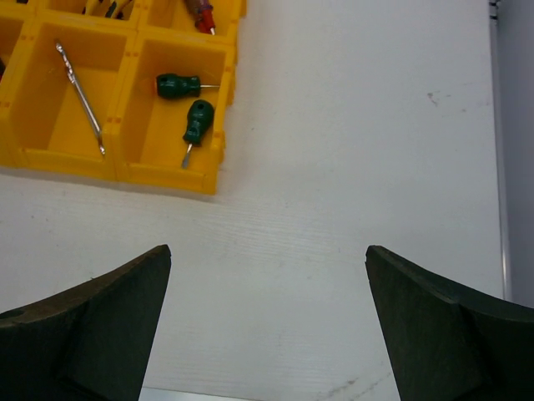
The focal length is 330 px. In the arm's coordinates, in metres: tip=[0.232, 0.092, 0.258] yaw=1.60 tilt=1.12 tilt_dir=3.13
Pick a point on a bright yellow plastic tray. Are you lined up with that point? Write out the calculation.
Bright yellow plastic tray: pixel (127, 100)
Going straight down, the gripper lands at: (253, 282)
Gap right in the picture ~ -0.144 m
Gap up in the picture ~ 0.197 m
Picture right, in the arm's axes = (cos(yaw), sin(yaw)) = (cos(1.60), sin(1.60)) = (-0.029, 1.000)
Picture up, in the arm's axes = (-sin(yaw), cos(yaw)) = (-1.000, -0.029)
Move = gap right * picture right + gap up * picture up = -0.144 * (-0.029, 1.000) + 0.197 * (-1.000, -0.029) = (-0.193, -0.150) m
New position = tip + move = (0.232, 0.092) + (-0.193, -0.150) = (0.039, -0.058) m
Distance to move = sqrt((-0.193)**2 + (-0.150)**2) = 0.244 m
Lined up (within 0.02 m)? 0.244 >= 0.02, so no
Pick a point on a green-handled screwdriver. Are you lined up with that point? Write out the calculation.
Green-handled screwdriver: pixel (201, 114)
Going straight down, the gripper lands at: (253, 282)
Gap right in the picture ~ -0.068 m
Gap up in the picture ~ 0.210 m
Picture right, in the arm's axes = (cos(yaw), sin(yaw)) = (cos(1.60), sin(1.60)) = (-0.029, 1.000)
Picture up, in the arm's axes = (-sin(yaw), cos(yaw)) = (-1.000, -0.029)
Move = gap right * picture right + gap up * picture up = -0.068 * (-0.029, 1.000) + 0.210 * (-1.000, -0.029) = (-0.208, -0.074) m
New position = tip + move = (0.232, 0.092) + (-0.208, -0.074) = (0.024, 0.018) m
Distance to move = sqrt((-0.208)**2 + (-0.074)**2) = 0.221 m
Lined up (within 0.02 m)? 0.221 >= 0.02, so no
